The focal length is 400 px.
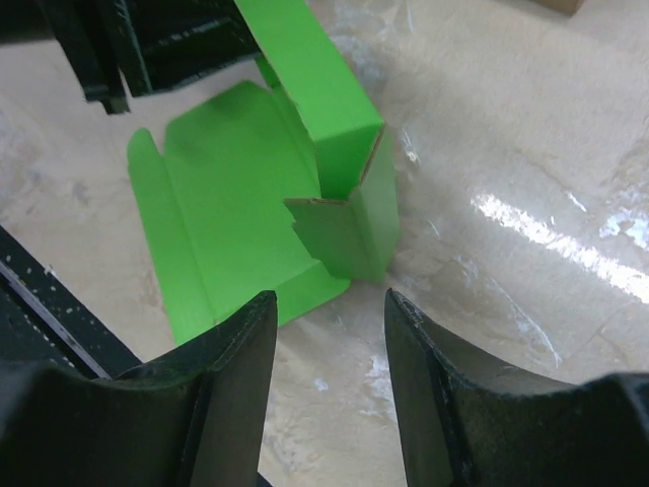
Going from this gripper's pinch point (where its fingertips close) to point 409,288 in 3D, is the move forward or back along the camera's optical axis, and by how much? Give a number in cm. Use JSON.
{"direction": "forward", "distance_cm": 6.6}

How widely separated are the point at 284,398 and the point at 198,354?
16.8 cm

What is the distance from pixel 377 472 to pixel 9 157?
1.274 feet

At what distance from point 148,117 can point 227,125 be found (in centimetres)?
7.8

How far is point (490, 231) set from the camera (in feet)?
0.664

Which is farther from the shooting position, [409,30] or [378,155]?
[409,30]

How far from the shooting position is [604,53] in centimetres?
18.8

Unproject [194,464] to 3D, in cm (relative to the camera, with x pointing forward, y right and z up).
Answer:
(6.6, -2.3, -3.6)

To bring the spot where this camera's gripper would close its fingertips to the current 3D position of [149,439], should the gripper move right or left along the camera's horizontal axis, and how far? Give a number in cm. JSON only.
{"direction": "left", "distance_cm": 2.3}

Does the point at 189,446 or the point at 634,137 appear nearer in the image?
the point at 189,446

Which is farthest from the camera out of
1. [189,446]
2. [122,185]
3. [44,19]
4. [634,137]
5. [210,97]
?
[122,185]

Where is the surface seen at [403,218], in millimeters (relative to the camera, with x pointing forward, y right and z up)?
(219, 39, 17)

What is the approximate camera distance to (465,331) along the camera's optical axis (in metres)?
0.204

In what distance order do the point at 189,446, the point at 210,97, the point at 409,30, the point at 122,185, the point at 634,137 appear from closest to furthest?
the point at 189,446
the point at 634,137
the point at 409,30
the point at 210,97
the point at 122,185

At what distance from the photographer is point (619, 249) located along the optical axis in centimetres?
18.2

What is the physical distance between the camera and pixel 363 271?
181 millimetres

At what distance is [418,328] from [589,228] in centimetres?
13.4

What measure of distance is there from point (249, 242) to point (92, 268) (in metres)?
0.154

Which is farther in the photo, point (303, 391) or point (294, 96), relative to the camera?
point (303, 391)

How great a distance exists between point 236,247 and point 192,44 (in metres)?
0.107

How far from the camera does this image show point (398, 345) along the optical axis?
11.3 centimetres

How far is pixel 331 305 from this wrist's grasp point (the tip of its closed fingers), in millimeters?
83

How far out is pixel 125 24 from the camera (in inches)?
6.26

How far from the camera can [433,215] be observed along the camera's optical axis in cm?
21.3

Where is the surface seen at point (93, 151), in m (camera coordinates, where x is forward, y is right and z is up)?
(0.307, -0.186, 0.076)

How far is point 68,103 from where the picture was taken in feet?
1.052

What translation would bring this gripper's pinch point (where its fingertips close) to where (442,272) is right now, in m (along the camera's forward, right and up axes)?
(0.061, 0.059, 0.006)
